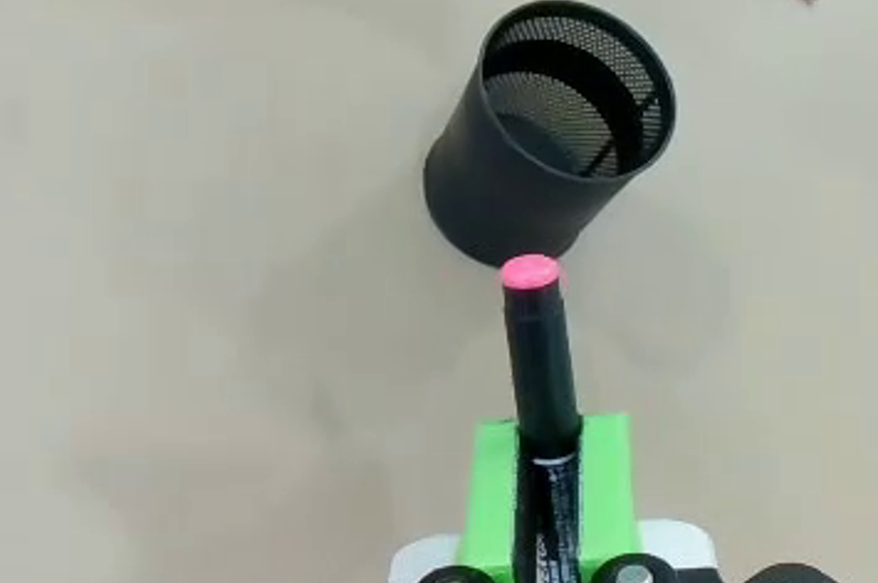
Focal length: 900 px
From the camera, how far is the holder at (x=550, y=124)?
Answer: Around 41.8 centimetres.
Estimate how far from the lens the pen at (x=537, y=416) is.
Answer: 13.9 centimetres or so.
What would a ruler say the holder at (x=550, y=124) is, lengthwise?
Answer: It's 12.3 centimetres long.
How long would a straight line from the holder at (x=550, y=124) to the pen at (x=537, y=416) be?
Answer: Somewhere around 29.0 centimetres.
